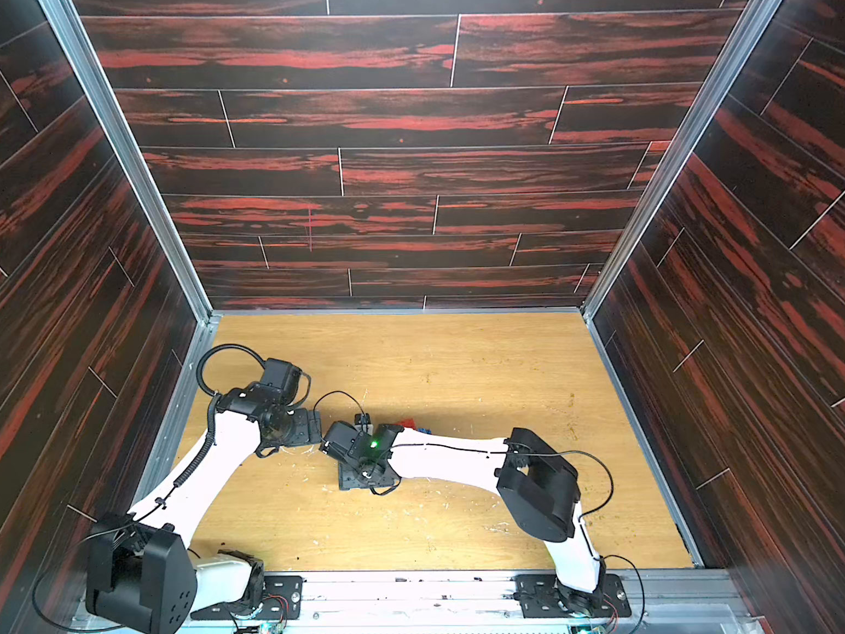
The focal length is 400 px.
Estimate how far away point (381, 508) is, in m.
0.862
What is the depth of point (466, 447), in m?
0.554
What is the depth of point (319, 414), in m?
0.784
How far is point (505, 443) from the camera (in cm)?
52.6
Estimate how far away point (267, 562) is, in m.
0.804
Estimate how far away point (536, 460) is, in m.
0.541
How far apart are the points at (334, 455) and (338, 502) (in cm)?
23.0
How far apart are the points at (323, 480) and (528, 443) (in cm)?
52.6
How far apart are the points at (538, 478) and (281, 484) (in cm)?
58.0
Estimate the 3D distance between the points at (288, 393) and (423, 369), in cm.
51.3
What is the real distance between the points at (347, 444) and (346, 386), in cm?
39.5
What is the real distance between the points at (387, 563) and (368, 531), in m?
0.070
